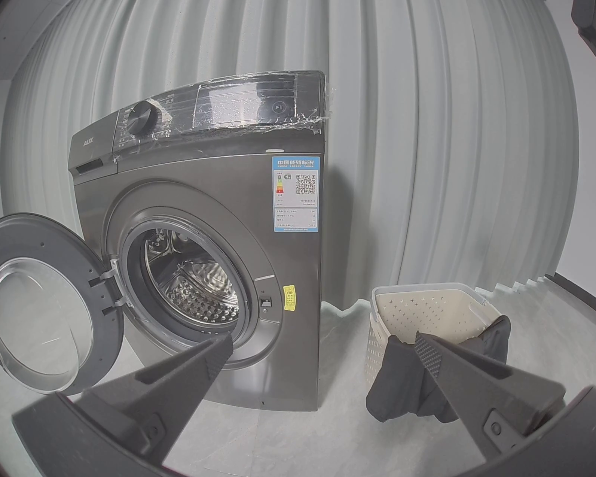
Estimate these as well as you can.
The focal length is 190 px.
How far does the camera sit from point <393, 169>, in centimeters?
76.9 centimeters
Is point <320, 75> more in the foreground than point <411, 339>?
Yes
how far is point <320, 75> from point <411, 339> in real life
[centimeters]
85.9 centimeters
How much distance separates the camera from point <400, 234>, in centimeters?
82.3 centimeters
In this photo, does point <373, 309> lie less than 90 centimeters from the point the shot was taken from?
Yes
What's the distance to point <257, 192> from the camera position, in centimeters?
28.3 centimeters
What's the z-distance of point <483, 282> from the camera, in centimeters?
94.6 centimeters
